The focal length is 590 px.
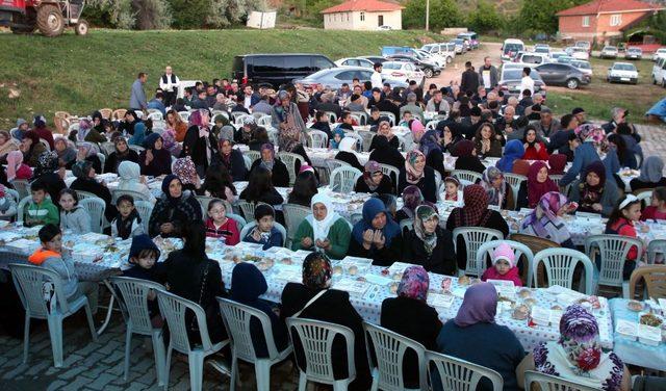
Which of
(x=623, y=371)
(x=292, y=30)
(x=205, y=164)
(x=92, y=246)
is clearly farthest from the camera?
(x=292, y=30)

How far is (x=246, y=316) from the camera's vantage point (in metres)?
4.42

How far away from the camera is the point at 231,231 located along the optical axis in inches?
246

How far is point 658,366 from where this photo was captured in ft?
12.8

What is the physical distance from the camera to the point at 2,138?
9.78m

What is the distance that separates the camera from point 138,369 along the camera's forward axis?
17.3 ft

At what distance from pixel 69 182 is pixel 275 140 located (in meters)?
4.70

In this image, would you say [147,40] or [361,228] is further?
[147,40]

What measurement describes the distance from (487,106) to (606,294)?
737 cm

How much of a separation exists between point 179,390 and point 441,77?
30631mm

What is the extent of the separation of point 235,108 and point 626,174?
9.44 metres

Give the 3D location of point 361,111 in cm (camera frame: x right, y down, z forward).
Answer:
(68, -200, 1415)

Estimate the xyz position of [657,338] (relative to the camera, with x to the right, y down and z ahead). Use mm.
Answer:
(2186, 965, 3994)

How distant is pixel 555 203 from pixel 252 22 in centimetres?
4340

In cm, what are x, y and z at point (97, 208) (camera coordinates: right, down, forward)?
(-294, 16, 738)

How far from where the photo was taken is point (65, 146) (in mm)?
9516

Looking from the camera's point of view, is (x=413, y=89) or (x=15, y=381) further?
(x=413, y=89)

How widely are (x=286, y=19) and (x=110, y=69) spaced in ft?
151

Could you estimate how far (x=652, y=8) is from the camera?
210 ft

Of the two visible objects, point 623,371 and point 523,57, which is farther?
point 523,57

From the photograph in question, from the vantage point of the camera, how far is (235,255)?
225 inches

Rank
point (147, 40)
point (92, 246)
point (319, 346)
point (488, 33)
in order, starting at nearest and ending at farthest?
point (319, 346), point (92, 246), point (147, 40), point (488, 33)

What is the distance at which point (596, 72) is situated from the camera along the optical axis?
3694 cm
